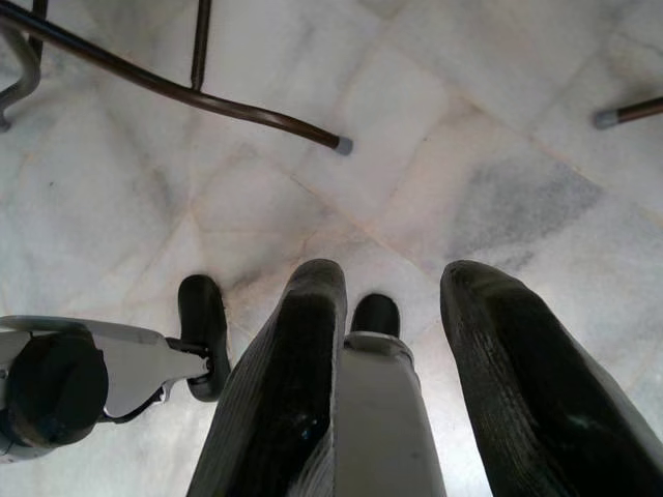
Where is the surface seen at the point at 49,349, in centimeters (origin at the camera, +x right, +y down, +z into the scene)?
(-21.9, 7.9, 32.2)

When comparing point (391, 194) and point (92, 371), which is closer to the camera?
point (92, 371)

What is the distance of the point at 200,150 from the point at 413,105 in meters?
0.356

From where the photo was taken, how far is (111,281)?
698 mm

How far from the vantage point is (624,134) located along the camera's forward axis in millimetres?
610

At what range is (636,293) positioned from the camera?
591 mm

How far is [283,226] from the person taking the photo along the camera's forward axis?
2.179 feet

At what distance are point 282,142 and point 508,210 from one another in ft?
1.204

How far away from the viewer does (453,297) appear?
86 millimetres

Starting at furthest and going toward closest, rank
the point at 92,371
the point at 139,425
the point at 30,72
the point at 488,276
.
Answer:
the point at 139,425 > the point at 30,72 > the point at 92,371 > the point at 488,276

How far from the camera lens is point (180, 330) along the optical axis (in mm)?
675

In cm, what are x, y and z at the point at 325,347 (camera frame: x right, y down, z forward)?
(-0.1, 1.5, 6.4)

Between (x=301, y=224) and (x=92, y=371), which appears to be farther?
(x=301, y=224)

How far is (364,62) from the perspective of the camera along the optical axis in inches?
26.23

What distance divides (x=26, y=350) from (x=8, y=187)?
578 mm

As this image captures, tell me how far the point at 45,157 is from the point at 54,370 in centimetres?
57.2

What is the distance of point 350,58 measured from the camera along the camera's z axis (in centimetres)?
66.9

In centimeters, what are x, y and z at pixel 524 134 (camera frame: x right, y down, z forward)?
(29.3, -17.3, 62.8)

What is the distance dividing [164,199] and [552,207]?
0.614 m

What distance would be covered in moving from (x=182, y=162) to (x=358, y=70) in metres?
0.327

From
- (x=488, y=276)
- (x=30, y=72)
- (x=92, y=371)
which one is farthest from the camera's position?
(x=30, y=72)

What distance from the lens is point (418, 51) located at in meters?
0.658
